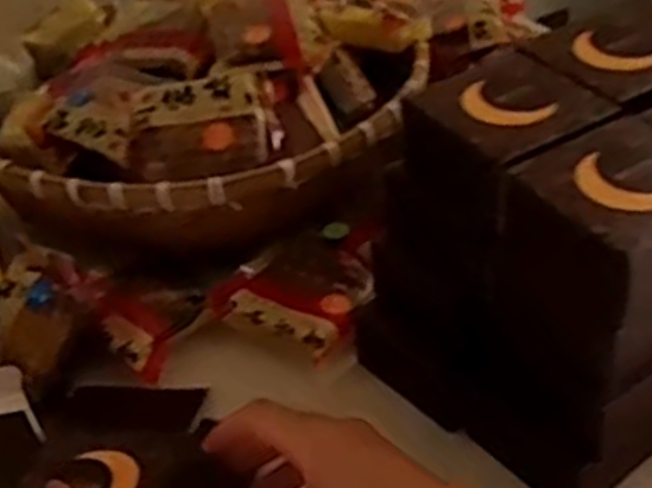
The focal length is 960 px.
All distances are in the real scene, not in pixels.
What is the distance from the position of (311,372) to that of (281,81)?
0.203 meters

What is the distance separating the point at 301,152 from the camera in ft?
2.124

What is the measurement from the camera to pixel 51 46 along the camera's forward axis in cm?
78.8

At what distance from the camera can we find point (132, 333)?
2.023 ft

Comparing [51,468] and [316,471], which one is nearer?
[316,471]

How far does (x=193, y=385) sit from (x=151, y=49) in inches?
9.92

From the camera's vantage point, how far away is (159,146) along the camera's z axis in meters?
0.639

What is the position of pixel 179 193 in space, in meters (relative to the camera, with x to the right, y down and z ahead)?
(-0.094, -0.033, 0.618)

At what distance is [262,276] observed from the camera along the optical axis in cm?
65.7

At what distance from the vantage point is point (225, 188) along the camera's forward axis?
62.1 cm

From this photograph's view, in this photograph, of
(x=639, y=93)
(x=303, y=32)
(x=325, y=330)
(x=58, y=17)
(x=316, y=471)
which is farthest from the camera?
(x=58, y=17)

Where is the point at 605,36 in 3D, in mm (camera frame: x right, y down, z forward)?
(166, -124, 562)

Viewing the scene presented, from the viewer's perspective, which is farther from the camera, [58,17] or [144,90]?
[58,17]

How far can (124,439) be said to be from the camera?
555mm

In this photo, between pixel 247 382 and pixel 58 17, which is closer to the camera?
pixel 247 382

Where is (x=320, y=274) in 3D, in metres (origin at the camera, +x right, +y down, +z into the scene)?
(-0.004, 0.021, 0.650)

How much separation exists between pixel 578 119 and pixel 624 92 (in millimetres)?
37

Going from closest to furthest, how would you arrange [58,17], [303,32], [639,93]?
1. [639,93]
2. [303,32]
3. [58,17]

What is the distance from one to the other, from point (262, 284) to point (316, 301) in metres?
0.044

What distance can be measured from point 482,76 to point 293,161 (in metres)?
0.151

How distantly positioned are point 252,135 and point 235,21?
0.103m

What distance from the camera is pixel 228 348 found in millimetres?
628

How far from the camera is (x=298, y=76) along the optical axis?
66.8 cm
